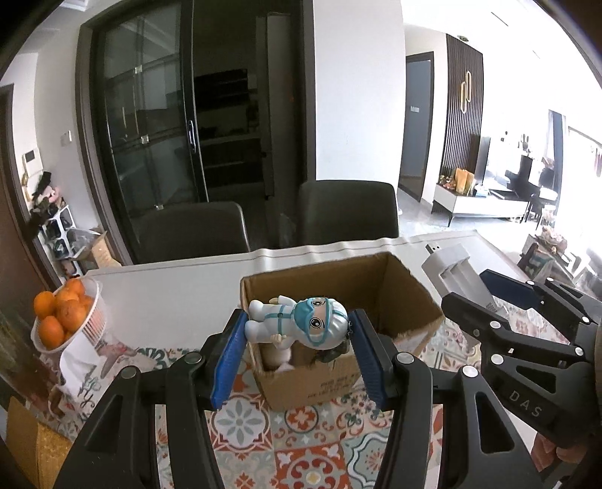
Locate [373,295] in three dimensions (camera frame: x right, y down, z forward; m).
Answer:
(0.135, 0.072, 0.399)

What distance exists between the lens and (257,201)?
2.770 meters

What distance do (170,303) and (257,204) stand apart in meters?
2.326

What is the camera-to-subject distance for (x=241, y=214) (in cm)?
64.5

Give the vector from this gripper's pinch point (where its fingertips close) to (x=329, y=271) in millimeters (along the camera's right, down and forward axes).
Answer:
(46, -12, 207)

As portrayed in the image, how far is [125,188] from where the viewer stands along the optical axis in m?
1.269

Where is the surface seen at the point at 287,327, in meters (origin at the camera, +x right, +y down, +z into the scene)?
(-0.005, 0.034, 0.106)

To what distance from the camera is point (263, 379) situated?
20.1 cm

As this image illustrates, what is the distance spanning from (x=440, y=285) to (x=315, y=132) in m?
1.296

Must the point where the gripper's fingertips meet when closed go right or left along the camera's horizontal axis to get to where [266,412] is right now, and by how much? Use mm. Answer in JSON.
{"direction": "left", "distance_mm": 47}

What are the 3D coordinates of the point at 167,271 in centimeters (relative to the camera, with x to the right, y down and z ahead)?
(-36.3, 4.3, 56.7)

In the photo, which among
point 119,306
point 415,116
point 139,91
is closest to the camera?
point 119,306

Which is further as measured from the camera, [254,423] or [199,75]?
[199,75]

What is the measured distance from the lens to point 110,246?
1359mm

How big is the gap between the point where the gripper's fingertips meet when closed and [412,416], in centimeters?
9.1

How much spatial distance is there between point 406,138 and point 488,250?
3291mm

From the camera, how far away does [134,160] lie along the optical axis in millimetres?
1181

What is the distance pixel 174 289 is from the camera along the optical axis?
511 mm

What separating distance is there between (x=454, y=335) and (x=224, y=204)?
0.672m

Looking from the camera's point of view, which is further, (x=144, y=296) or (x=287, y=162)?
(x=287, y=162)

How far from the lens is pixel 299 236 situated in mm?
827

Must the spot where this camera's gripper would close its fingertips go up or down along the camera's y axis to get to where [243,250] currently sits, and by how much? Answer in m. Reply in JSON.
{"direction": "up", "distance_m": 0.049}

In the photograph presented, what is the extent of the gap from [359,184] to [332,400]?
0.702m

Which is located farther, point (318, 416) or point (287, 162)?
point (287, 162)

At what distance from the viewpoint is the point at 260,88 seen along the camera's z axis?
3.967 ft

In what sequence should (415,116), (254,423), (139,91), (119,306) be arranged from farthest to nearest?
(415,116), (139,91), (119,306), (254,423)

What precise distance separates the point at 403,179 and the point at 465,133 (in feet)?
4.975
